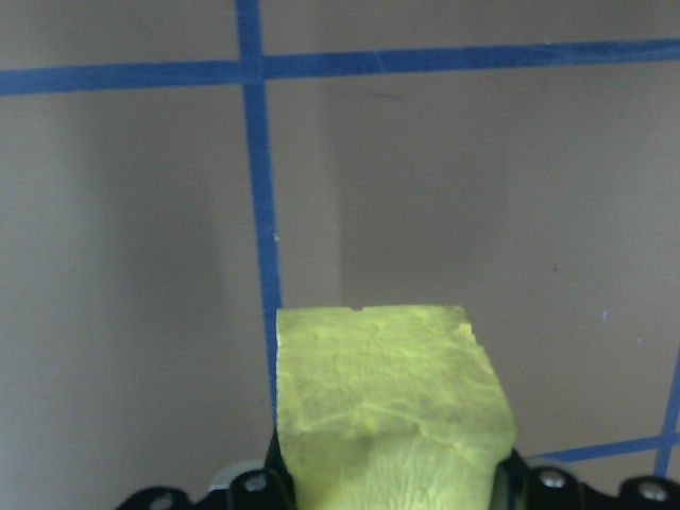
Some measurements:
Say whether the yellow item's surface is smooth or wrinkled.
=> Wrinkled
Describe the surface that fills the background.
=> A plain grayish-beige surface marked with blue lines
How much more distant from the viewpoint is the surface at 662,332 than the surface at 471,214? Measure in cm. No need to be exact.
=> The surface at 662,332 is farther from the camera than the surface at 471,214 by 4 centimeters.
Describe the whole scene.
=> A wrinkled, pale yellow item sits at the bottom center of the view, between dark gripper parts with round metallic fasteners. Behind it is a grayish-beige surface crossed by blue lines that look like tape, with a few small specks and soft shadows.
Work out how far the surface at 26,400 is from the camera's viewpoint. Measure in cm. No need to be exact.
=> The distance between the camera and the surface at 26,400 comes out to 25 centimeters.
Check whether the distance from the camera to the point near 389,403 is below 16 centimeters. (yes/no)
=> yes
